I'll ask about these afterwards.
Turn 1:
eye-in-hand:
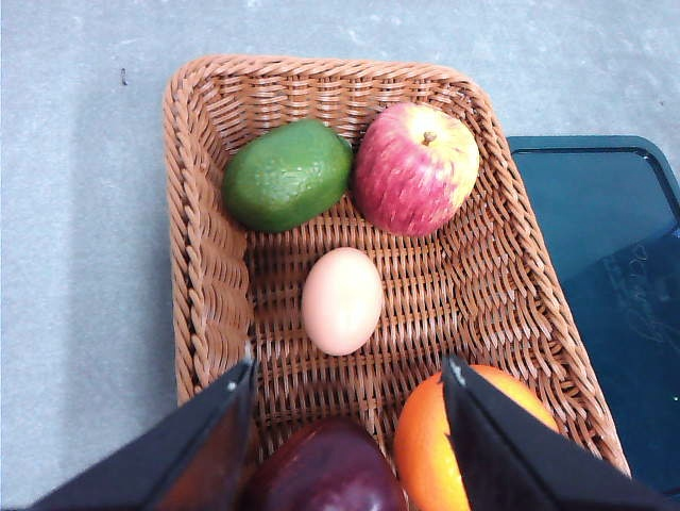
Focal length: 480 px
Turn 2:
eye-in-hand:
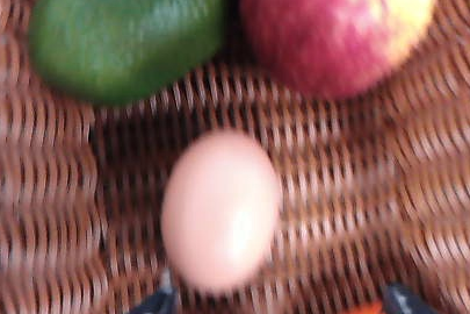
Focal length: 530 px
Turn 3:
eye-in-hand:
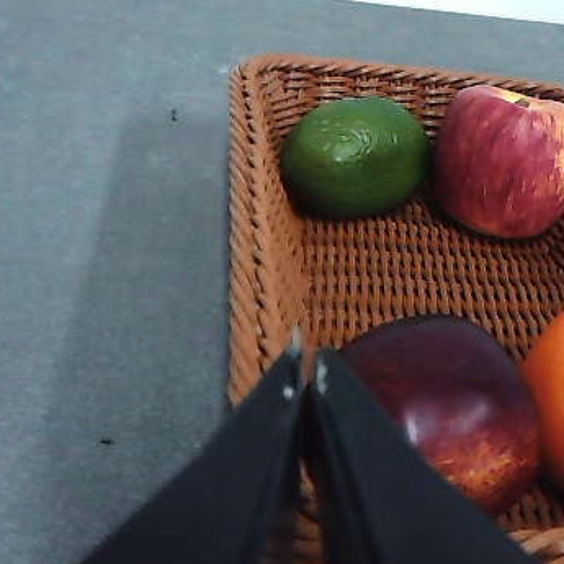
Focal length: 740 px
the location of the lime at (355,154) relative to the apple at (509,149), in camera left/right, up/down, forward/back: 7.0 cm to the left, 0.2 cm down and 0.1 cm forward
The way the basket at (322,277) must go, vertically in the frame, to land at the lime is up.
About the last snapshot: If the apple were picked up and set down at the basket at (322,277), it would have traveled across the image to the left.
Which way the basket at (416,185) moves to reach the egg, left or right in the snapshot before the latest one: left.
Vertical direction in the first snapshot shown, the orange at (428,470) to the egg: up.
